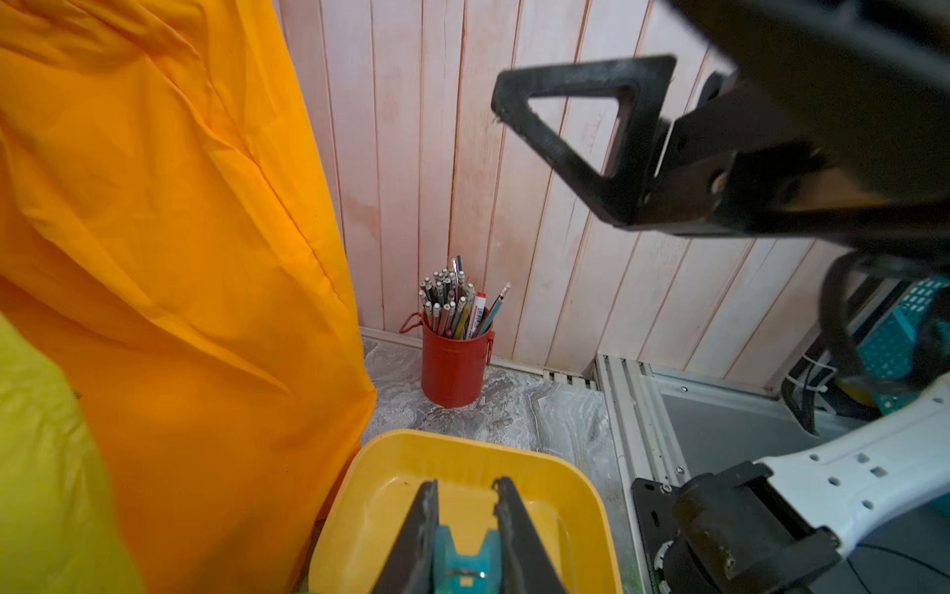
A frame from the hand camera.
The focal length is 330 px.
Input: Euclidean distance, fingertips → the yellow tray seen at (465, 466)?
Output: Close to 29.4 cm.
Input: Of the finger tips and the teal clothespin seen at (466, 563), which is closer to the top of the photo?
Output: The finger tips are closer to the top edge than the teal clothespin seen at (466, 563).
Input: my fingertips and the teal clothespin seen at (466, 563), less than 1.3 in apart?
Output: Yep
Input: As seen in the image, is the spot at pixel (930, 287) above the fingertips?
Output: Yep.
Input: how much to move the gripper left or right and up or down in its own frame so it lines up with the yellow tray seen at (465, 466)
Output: Move 0.1 cm to the left and 22.6 cm down.
